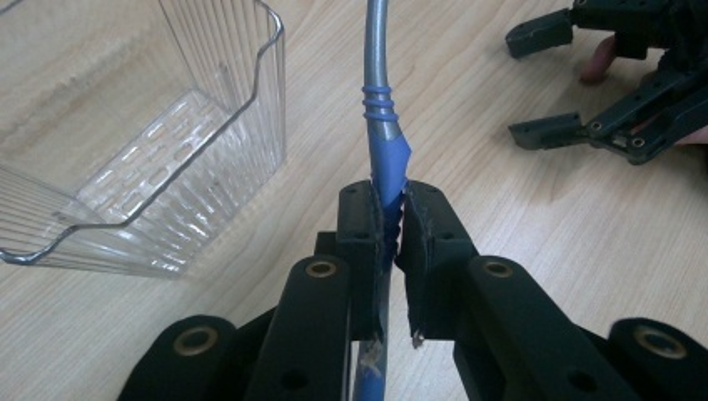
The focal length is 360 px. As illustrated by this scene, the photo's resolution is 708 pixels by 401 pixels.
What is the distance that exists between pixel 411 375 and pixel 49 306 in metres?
0.193

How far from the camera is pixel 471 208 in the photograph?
8.98 inches

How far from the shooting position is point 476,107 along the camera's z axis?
0.251m

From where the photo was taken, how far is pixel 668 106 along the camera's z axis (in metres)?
0.193

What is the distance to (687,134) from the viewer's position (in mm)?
190

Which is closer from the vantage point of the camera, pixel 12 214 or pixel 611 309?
pixel 12 214

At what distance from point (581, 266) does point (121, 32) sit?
28.4 centimetres

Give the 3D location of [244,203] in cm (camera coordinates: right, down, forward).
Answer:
(-6.3, 0.1, 20.8)

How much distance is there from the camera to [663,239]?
0.773 feet

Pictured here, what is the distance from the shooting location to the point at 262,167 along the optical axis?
0.198m

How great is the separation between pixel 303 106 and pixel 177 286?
0.431ft

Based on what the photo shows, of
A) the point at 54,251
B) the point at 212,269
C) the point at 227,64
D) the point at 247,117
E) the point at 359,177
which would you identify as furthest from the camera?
the point at 359,177

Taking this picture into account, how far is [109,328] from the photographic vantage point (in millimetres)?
186

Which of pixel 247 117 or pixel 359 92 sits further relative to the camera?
pixel 359 92

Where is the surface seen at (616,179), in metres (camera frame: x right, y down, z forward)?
(0.180, -0.015, 0.246)

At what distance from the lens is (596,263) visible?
22.6cm

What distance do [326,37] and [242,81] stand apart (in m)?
0.096

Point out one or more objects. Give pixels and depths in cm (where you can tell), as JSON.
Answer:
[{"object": "toothbrush", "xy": [383, 124], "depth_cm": 9.6}, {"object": "clear plastic container", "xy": [142, 134]}]
